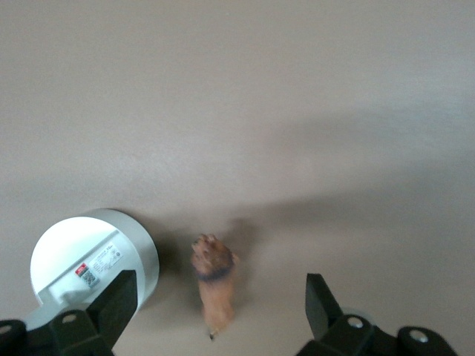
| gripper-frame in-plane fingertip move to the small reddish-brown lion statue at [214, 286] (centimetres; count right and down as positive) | [-1.1, 2.9] |
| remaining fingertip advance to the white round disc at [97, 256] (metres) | 0.105 |
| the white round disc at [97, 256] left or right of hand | left |
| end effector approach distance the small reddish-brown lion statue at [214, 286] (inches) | 2.6 |
